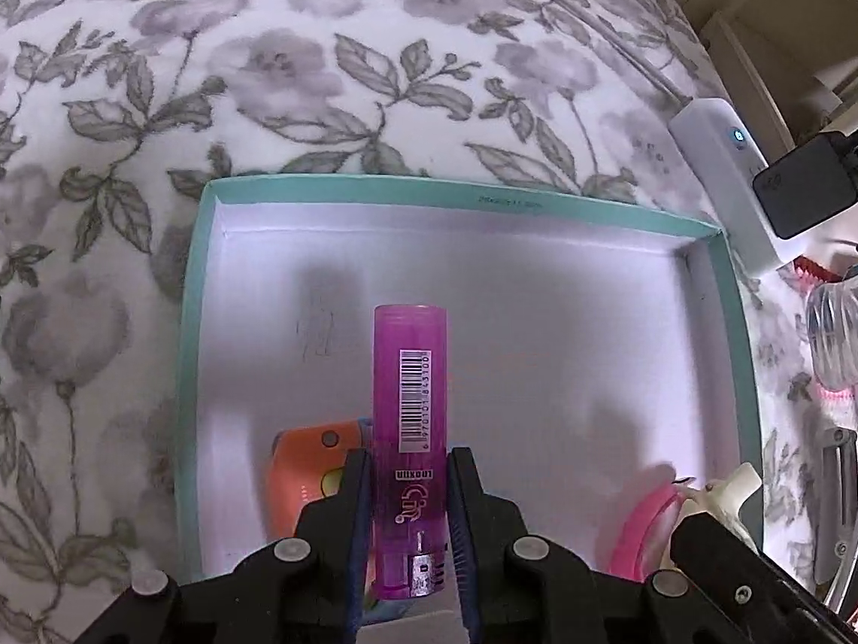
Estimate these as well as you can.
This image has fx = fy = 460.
What would you say the width of the purple tube at pixel column 407, row 334 is? I need it in metres. 0.019 metres
Is the floral blanket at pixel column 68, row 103 nearer the camera than the purple tube at pixel column 407, row 334, or is it the reverse? the purple tube
